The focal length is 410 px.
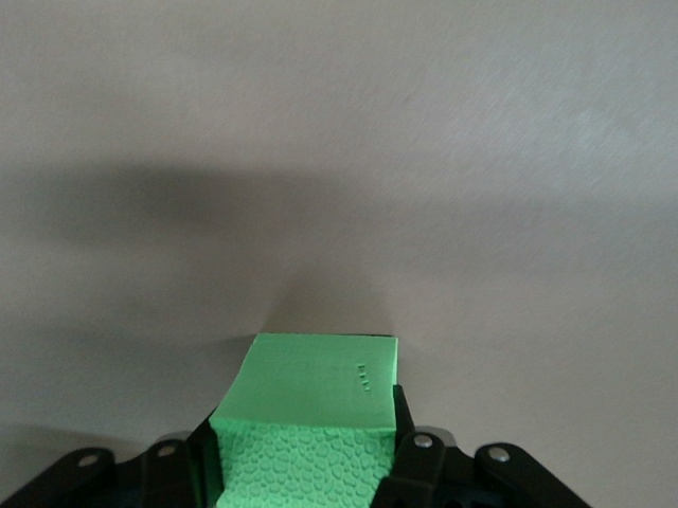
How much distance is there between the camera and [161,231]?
0.168 meters

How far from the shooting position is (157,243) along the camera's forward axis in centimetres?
17.0

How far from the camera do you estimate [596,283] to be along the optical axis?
0.168 metres

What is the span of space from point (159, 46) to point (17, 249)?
105 mm

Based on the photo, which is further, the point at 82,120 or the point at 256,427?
the point at 82,120

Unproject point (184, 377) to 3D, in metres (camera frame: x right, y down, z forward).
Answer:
(-0.070, 0.054, 0.183)

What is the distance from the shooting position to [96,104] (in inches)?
6.23

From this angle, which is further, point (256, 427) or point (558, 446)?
point (558, 446)

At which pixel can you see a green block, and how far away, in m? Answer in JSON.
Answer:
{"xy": [308, 407], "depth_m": 0.135}

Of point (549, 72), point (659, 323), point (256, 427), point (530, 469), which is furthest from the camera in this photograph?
point (659, 323)

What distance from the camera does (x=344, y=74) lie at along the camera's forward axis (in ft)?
0.502

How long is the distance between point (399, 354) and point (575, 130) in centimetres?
11.3

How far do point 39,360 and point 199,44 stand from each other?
155mm

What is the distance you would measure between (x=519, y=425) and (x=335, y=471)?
100 mm

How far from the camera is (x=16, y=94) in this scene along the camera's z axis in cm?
15.9

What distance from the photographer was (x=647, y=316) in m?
0.171

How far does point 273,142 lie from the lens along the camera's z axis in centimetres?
15.9

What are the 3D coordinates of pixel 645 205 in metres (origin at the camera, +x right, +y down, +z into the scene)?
(0.120, -0.020, 0.161)
